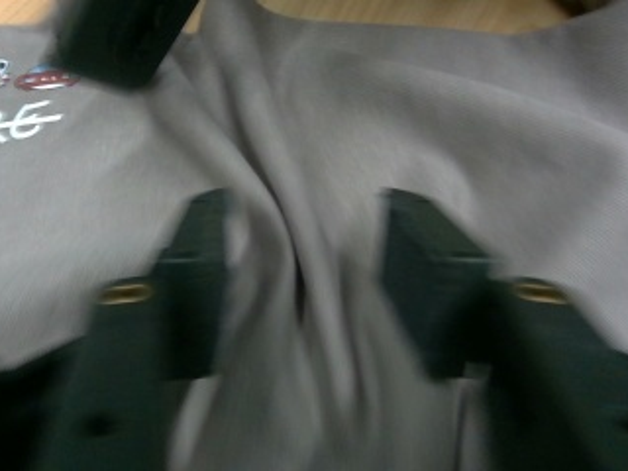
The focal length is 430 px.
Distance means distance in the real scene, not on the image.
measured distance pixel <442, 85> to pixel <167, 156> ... 9 centimeters
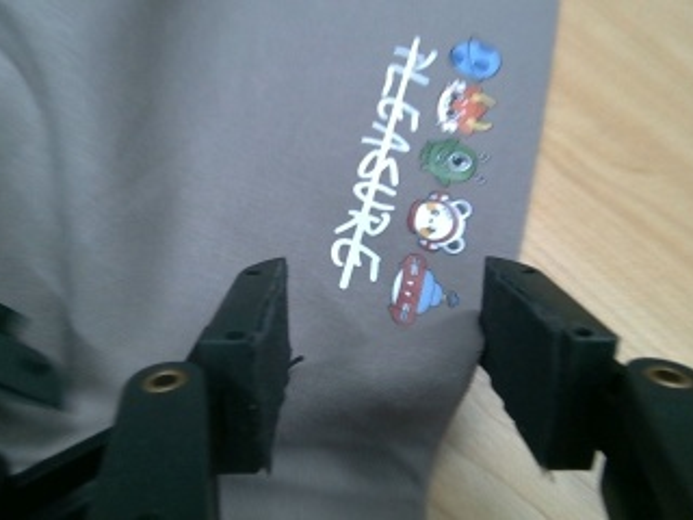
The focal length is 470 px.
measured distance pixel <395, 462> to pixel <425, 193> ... 8 centimeters
